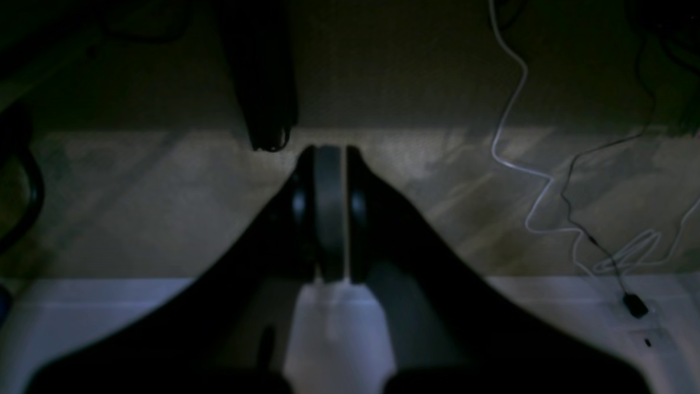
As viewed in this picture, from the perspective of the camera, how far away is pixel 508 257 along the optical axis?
1.051 metres

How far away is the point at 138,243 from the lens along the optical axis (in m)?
0.916

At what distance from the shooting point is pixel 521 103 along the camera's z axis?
692 millimetres

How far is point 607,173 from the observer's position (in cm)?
84.4

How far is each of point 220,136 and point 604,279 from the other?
1357mm

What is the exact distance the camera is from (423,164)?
78.0cm

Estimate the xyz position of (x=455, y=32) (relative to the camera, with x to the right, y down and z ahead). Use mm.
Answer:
(190, -297, 588)

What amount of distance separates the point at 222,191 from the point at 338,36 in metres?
0.477

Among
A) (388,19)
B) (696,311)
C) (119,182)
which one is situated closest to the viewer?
(388,19)

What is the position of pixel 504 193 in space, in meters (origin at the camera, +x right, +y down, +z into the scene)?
(0.407, -0.009, 0.864)

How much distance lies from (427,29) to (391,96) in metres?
0.135

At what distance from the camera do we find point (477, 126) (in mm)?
722

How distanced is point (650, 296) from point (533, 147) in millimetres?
855

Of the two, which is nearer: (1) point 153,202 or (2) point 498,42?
(2) point 498,42

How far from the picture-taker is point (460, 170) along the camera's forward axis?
80.0cm

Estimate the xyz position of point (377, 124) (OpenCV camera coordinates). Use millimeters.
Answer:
(58, -155, 699)

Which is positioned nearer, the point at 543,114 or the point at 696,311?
the point at 543,114

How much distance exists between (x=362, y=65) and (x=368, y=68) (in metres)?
0.015

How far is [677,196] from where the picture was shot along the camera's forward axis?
0.923 m

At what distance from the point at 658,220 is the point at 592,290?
0.323 metres

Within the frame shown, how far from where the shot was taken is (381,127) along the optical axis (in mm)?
704

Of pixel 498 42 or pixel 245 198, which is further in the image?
pixel 245 198

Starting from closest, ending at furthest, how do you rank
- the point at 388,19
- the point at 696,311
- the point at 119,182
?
the point at 388,19, the point at 119,182, the point at 696,311
